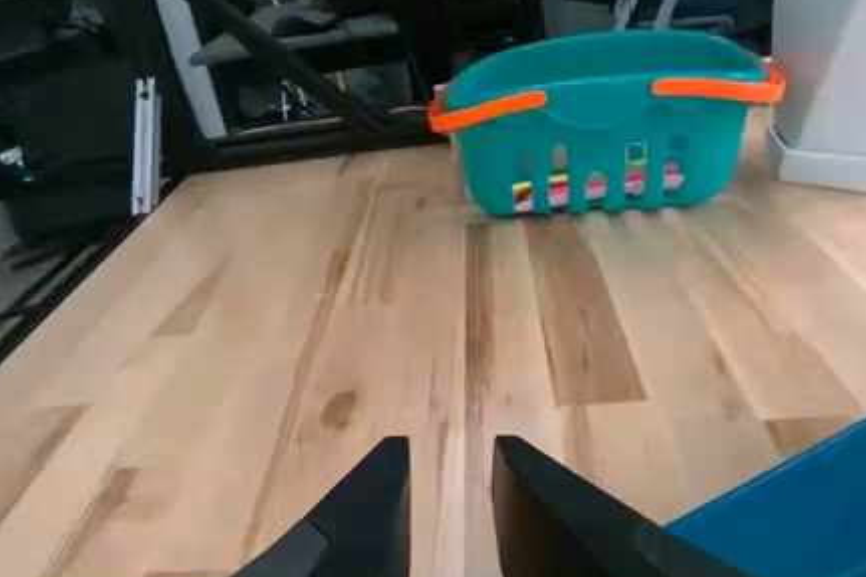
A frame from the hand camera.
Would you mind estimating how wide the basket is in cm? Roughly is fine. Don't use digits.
twenty-one centimetres
